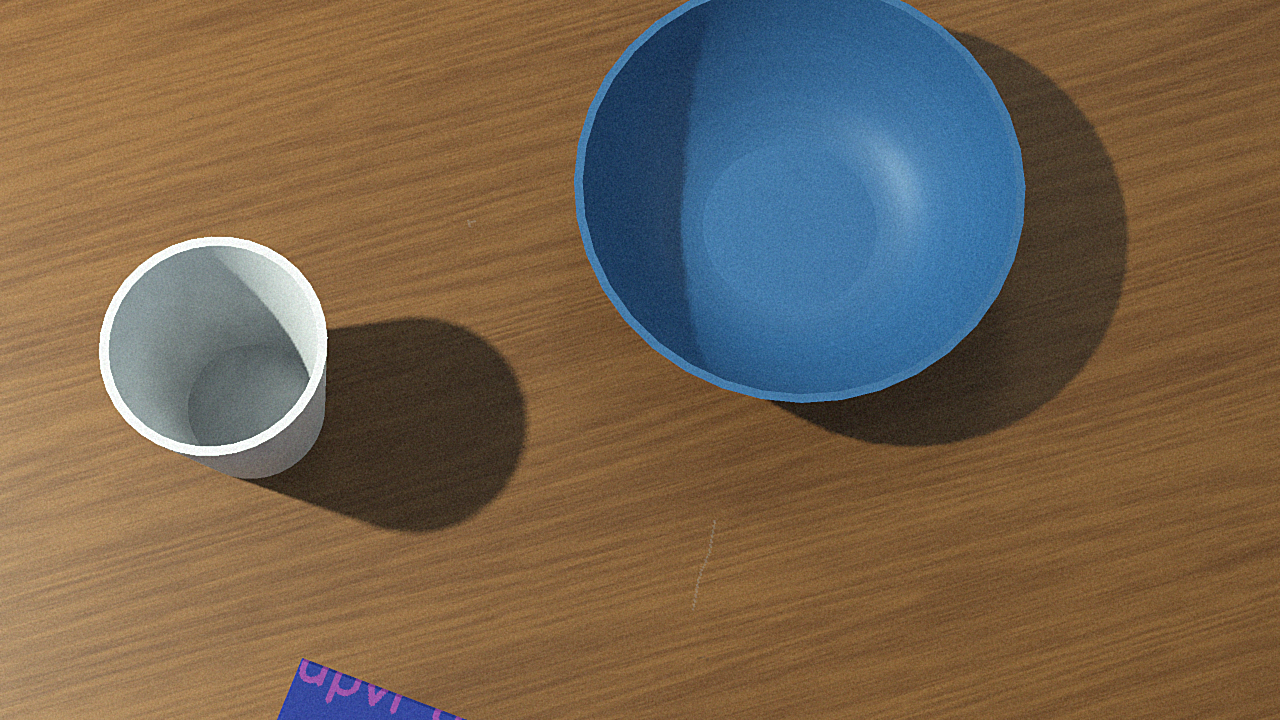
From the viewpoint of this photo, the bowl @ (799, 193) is 0.848 meters away.
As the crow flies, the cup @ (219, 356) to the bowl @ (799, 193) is 0.218 meters.
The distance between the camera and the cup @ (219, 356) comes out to 0.830 meters.
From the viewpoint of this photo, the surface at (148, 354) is 0.782 meters away.
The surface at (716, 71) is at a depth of 0.842 meters.
